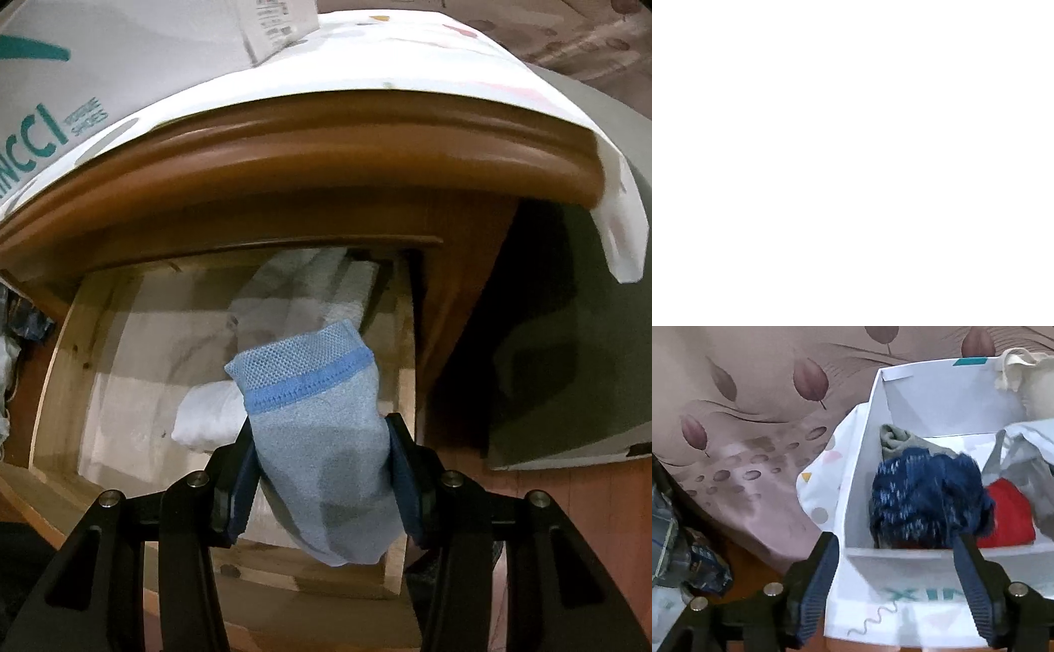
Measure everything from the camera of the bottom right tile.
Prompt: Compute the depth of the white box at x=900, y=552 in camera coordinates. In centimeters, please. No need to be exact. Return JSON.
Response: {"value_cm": 14}

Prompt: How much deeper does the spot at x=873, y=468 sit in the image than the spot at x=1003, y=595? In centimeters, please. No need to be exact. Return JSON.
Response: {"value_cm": 16}

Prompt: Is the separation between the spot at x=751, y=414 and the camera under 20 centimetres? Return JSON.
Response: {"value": false}

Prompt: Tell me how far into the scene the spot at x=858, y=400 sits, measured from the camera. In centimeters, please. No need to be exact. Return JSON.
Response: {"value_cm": 47}

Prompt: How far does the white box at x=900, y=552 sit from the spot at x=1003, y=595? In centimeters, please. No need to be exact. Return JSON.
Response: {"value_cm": 8}

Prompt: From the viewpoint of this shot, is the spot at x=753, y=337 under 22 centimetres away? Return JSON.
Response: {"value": false}

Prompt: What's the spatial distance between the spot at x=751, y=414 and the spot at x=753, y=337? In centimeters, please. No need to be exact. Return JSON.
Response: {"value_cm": 14}

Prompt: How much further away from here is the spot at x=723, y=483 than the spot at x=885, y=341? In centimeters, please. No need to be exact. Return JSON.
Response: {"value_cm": 20}

